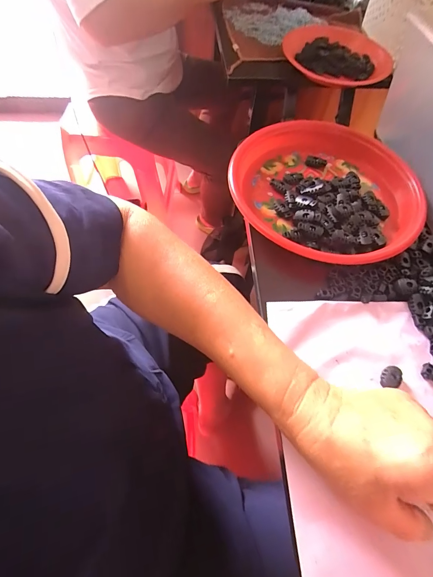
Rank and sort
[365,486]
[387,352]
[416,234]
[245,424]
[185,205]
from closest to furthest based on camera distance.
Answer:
1. [365,486]
2. [387,352]
3. [416,234]
4. [245,424]
5. [185,205]

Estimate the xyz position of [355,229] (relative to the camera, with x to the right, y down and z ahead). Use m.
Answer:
(0.160, -0.068, 0.345)

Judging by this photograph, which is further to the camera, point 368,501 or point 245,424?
point 245,424

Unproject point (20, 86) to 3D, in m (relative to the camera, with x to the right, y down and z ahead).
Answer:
(-0.524, -0.540, 0.803)

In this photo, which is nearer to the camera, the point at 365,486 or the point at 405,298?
the point at 365,486

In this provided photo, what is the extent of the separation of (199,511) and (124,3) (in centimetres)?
82.5

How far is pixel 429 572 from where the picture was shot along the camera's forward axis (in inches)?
8.50

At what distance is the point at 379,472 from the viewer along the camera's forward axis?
0.185m

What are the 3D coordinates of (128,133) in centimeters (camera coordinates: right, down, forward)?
(-25.3, -44.6, 86.4)

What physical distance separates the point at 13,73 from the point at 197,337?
94.5cm

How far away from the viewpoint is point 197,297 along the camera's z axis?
0.812ft

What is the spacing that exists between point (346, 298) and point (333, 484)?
0.590 ft

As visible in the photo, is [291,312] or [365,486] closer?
[365,486]

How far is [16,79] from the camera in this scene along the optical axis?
2.592 feet

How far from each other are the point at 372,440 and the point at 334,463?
2.9 cm

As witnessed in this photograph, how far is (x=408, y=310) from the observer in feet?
1.043

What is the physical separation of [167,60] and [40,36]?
0.946 ft

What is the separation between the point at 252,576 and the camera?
0.373 metres

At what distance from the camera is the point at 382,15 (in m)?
0.624

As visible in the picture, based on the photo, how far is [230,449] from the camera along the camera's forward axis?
87.6cm

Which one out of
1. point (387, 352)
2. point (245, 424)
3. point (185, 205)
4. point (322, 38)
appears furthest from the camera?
point (185, 205)

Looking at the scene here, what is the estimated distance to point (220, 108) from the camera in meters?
1.167

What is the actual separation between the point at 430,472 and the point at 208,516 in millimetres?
330
